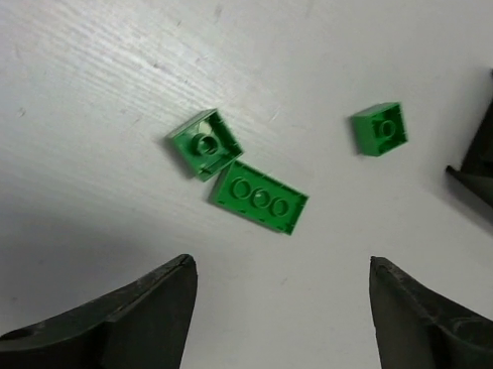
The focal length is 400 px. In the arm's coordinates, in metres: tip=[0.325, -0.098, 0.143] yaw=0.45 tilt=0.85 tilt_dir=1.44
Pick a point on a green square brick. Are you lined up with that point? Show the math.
Green square brick: at (378, 125)
Where the gripper would land if lowered straight down: (185, 211)
Gap right in the image: about 0.139 m
Gap up in the image: about 0.055 m
Image right, in the arm's axes = (cos(yaw), sin(yaw)) = (cos(0.45), sin(0.45)) = (0.900, 0.435)
Image up, in the arm's axes = (-sin(yaw), cos(yaw)) = (-0.435, 0.900)
Move = gap right * image right + gap up * image up = 0.139 * (0.900, 0.435) + 0.055 * (-0.435, 0.900) = (0.101, 0.110) m
Goal = tip + move = (0.325, -0.098) + (0.101, 0.110) = (0.426, 0.012) m
Length of the move = sqrt(0.101^2 + 0.110^2) = 0.149 m
Lined up (within 0.02 m)? 0.149 >= 0.02, so no
